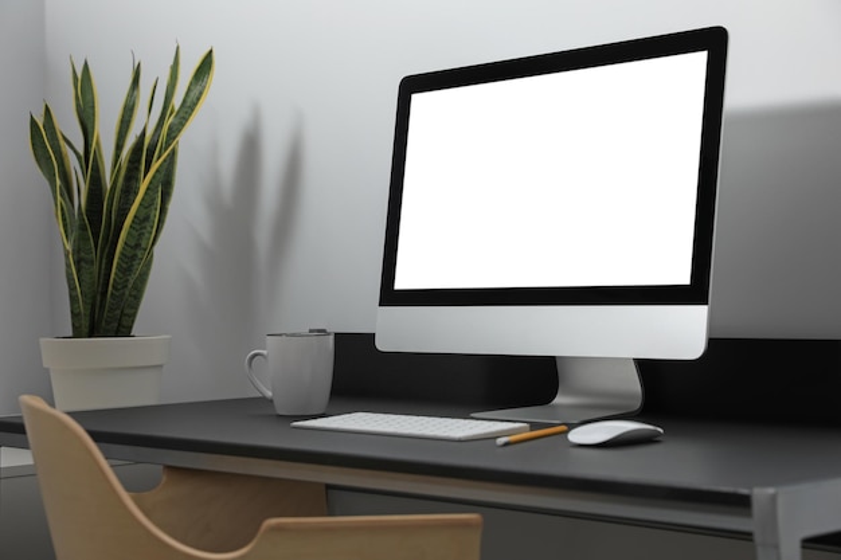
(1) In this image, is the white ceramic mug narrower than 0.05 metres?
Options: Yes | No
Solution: No
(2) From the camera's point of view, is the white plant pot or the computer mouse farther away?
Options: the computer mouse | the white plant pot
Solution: the white plant pot
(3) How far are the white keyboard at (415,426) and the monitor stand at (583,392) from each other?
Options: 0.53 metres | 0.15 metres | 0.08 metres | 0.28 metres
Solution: 0.28 metres
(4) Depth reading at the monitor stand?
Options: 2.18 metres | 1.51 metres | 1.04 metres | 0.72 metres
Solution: 2.18 metres
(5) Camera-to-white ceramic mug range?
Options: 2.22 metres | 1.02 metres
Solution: 2.22 metres
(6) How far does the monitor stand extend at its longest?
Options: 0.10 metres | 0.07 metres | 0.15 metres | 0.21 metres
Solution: 0.21 metres
